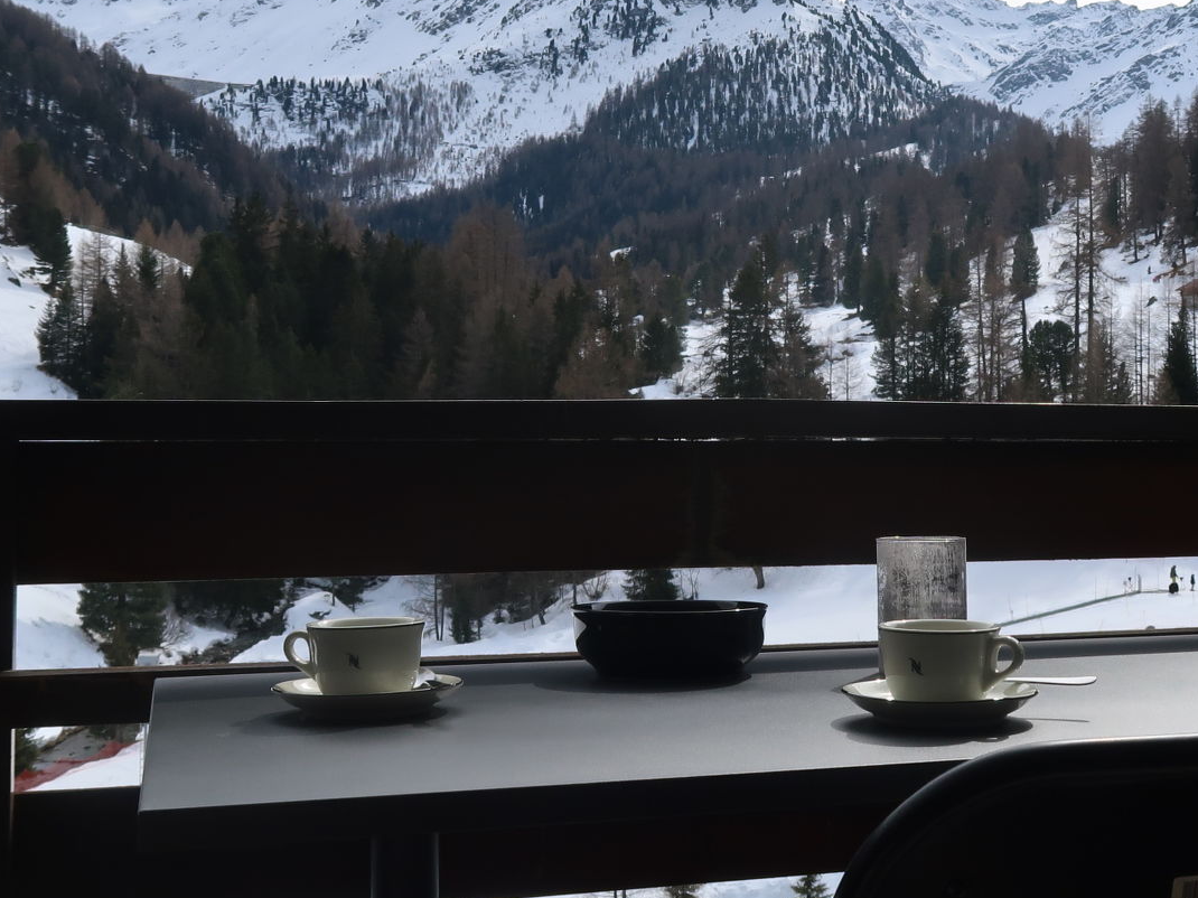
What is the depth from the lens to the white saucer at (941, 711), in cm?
101.1
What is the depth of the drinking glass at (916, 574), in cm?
136.0
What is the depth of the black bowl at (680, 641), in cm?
123.2
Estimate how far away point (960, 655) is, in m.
1.052
